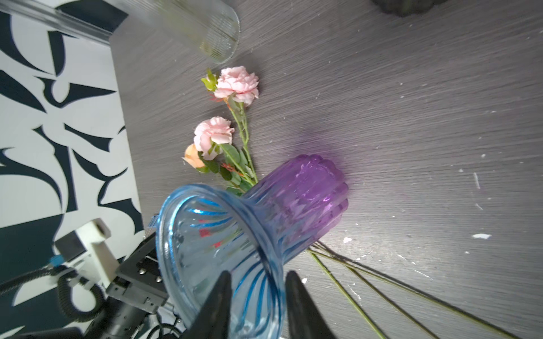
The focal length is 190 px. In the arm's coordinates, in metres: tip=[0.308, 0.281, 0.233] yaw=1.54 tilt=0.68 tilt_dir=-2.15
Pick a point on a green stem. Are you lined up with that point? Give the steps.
Green stem: pixel (325, 269)
Going straight down, the gripper lands at: (343, 192)
Error right in the picture: about -0.021 m
Error up in the picture: about -0.121 m
Picture right, in the arm's axes = (cos(yaw), sin(yaw)) = (cos(1.54), sin(1.54)) = (0.031, 1.000)
Picture up, in the arm's axes = (-sin(yaw), cos(yaw)) = (-1.000, 0.031)
Move = error right * picture right + error up * picture up = -0.021 * (0.031, 1.000) + (-0.121) * (-1.000, 0.031) = (0.120, -0.025) m
Goal = tip + move = (0.308, 0.281) + (0.120, -0.025) = (0.428, 0.256) m
Length of the move = sqrt(0.120^2 + (-0.025)^2) = 0.123 m
Lined up (within 0.02 m)? 0.123 >= 0.02, so no
